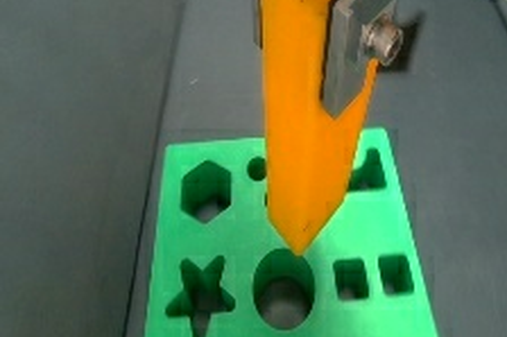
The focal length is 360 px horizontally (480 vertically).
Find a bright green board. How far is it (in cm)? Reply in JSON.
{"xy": [370, 331], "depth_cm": 28.0}
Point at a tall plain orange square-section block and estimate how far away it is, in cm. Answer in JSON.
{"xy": [311, 152], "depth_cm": 15.9}
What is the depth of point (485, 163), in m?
0.42
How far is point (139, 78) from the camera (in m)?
0.43
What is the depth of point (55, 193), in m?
0.31
